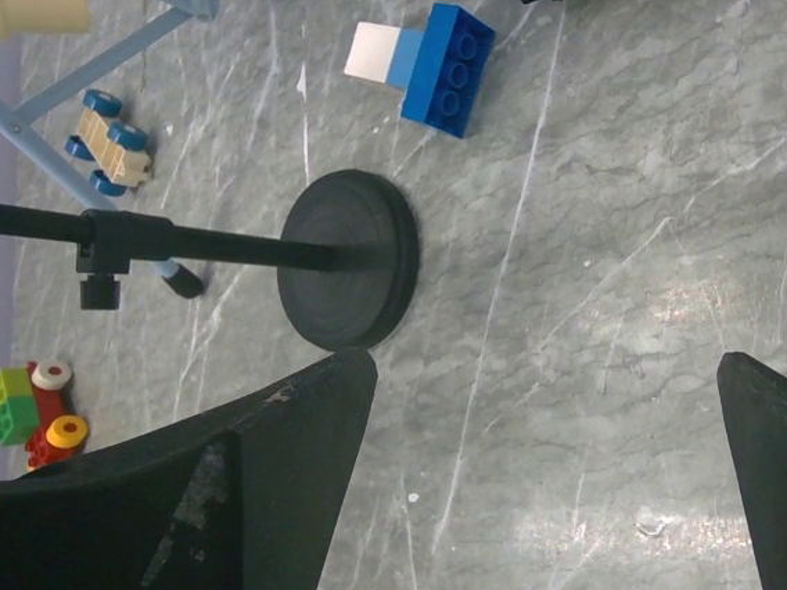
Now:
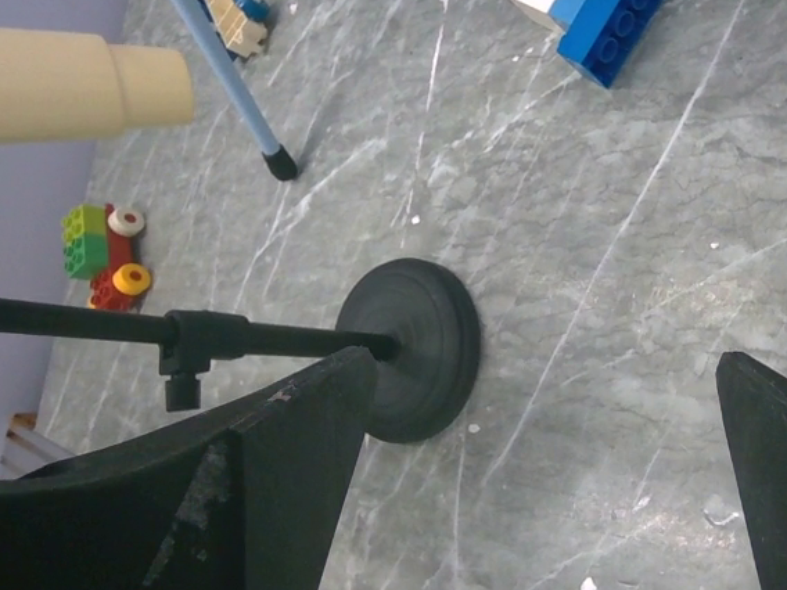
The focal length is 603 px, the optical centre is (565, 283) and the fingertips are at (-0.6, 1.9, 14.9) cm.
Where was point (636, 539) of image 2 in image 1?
[582, 569]
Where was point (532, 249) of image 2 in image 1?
[428, 308]
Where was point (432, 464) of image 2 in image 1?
[383, 543]
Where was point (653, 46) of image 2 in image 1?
[492, 89]
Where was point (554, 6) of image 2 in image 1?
[390, 74]
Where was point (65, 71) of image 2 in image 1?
out of view
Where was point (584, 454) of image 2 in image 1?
[517, 497]
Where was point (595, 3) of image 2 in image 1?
[424, 62]
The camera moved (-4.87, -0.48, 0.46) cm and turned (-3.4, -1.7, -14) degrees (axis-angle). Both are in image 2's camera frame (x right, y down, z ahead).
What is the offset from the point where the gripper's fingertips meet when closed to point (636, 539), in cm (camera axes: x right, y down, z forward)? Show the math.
Same point in image 1: (582, 569)
Lens distortion: small
Corrected for the turn = (582, 569) rotated by (3.4, 1.7, 14) degrees = (535, 524)
Shift in x = 535 − 636 = -101 px
Pixels from centre = 535 − 565 = -30 px
Depth = (focal length × move right − pixels from centre × move ahead) / shift = (603 × (-4.87) − (-30) × 0.46) / (-101) = (-2936.61 − (-13.8)) / (-101) = -2922.81 / (-101) = 28.9 cm
Right of the camera = (x − centre x) × depth / focal length = (636 − 565) × 28.9 / 603 = 3.4 cm
Down from the camera = (y − centre y) × depth / focal length = (539 − 283) × 28.9 / 603 = 12.3 cm
From the fingertips = (right, down, depth) − fingertips = (3.4, 12.3, 28.9) − (-0.6, 1.9, 14.9) = (4.0, 10.4, 14.0) cm
Between the fingers? no
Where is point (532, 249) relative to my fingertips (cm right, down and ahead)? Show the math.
Same point in image 1: (428, 308)
Lens distortion: small
Corrected for the turn = (428, 308) rotated by (3.4, 1.7, 14) degrees = (449, 241)
Shift in x = 449 − 532 = -83 px
Pixels from centre = 449 − 565 = -116 px
Depth = (focal length × move right − pixels from centre × move ahead) / shift = (603 × (-4.87) − (-116) × 0.46) / (-83) = (-2936.61 − (-53.36)) / (-83) = -2883.25 / (-83) = 34.7 cm
Right of the camera = (x − centre x) × depth / focal length = (532 − 565) × 34.7 / 603 = -1.9 cm
Down from the camera = (y − centre y) × depth / focal length = (249 − 283) × 34.7 / 603 = -2.0 cm
From the fingertips = (right, down, depth) − fingertips = (-1.9, -2.0, 34.7) − (-0.6, 1.9, 14.9) = (-1.3, -3.9, 19.8) cm
Between the fingers? no
